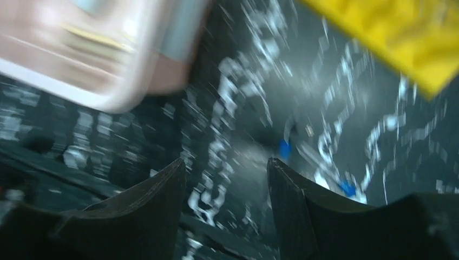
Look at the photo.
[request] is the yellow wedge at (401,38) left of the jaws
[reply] nope
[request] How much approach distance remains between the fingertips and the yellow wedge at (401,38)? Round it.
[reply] 14 cm
